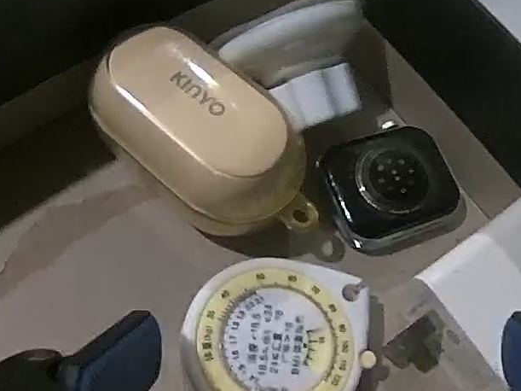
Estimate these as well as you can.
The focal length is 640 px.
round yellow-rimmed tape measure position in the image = [276, 346]
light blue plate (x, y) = not in frame
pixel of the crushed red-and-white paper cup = not in the image
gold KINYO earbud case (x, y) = [195, 132]
